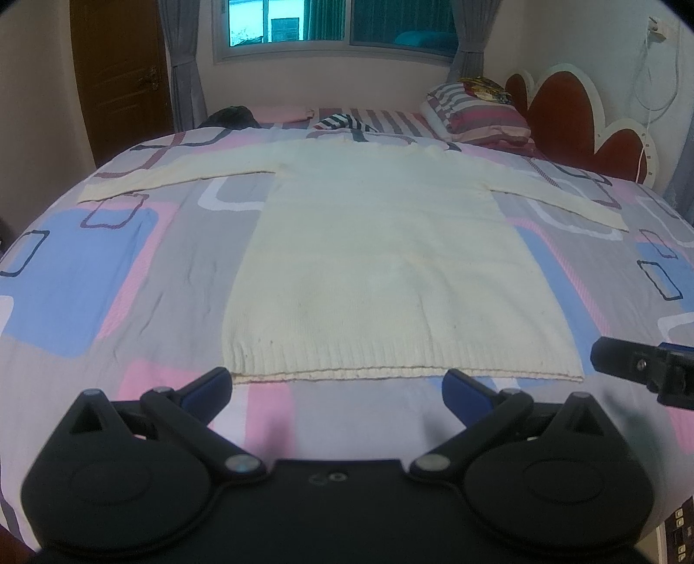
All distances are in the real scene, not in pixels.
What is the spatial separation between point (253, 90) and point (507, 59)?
5.931ft

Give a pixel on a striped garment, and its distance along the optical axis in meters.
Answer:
(342, 122), 1.103 meters

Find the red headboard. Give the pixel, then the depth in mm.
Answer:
(577, 117), 1129 mm

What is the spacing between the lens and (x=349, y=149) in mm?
602

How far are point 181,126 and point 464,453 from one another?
2.343 metres

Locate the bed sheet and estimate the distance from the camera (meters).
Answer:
[108, 278], 0.311 meters

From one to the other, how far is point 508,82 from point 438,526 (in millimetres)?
2522

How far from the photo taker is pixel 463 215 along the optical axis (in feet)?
1.448

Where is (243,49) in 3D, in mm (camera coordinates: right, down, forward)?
(-625, -1617, 1612)

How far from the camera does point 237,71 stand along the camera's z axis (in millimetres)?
1699

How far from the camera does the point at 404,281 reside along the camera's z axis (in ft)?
1.087

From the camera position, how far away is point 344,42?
1.645 meters

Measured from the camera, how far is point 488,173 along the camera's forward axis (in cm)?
57.6

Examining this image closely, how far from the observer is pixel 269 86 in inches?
70.87

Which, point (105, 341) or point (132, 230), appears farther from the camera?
point (132, 230)

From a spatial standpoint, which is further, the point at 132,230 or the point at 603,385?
the point at 132,230

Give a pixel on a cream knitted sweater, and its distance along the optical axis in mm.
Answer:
[381, 260], 353 mm

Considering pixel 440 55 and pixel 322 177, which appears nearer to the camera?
pixel 322 177

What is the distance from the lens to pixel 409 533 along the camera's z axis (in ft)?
0.138

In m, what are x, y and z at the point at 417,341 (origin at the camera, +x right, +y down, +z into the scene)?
(0.069, 0.041, 0.276)
